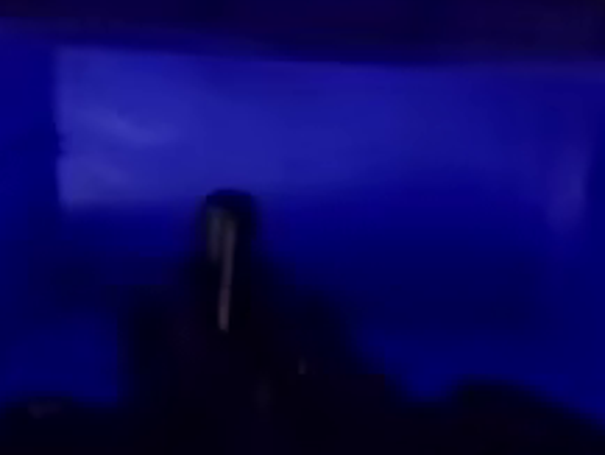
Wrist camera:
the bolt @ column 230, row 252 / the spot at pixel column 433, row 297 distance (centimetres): 11
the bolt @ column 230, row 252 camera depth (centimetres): 18
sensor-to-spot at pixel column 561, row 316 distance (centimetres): 27
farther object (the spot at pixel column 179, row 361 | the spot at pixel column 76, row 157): spot at pixel column 76, row 157
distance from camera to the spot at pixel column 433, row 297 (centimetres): 28
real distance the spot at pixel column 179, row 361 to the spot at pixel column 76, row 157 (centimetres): 12
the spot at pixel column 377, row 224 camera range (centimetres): 27
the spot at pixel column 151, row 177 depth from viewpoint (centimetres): 26
